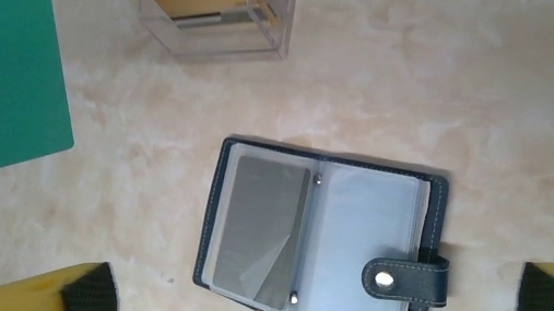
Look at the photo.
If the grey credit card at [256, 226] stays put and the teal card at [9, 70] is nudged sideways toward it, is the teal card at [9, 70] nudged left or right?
Right
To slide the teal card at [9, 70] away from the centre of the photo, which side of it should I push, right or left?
Right
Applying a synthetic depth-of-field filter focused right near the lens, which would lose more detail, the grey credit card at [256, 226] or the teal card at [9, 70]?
The grey credit card
